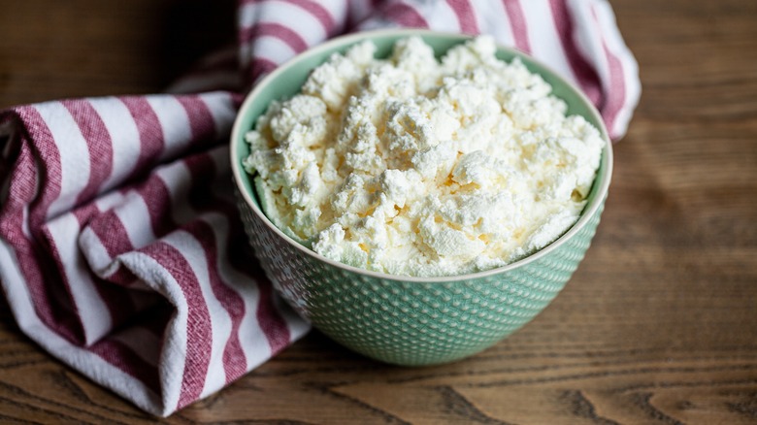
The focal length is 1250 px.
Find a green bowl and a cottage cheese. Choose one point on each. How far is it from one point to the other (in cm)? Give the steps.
Green bowl: at (409, 300), depth ≈ 47.1 cm
Cottage cheese: at (422, 161), depth ≈ 47.6 cm
Offset in the image plane ≈ 5.3 cm
Depth offset = 47.6 − 47.1 = 0.5 cm
Distance = √(offset in the image plane² + depth offset²) = √(5.3² + 0.5²) = 5.3 cm
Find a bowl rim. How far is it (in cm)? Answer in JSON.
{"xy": [412, 278], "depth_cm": 46.0}
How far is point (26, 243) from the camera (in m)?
0.542
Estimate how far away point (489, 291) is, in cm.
47.3
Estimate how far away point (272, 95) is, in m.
0.545
